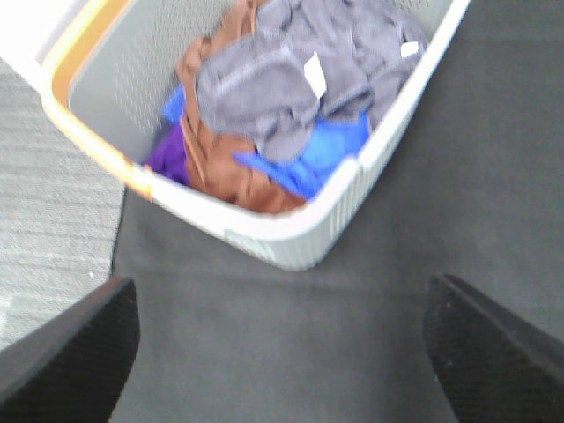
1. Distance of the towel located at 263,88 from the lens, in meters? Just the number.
0.402
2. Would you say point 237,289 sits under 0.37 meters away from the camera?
No
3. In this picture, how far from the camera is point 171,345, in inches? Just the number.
17.8
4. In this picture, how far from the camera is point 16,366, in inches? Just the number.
2.9
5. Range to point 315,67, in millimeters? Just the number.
387
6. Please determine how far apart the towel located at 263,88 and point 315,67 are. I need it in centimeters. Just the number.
5.1
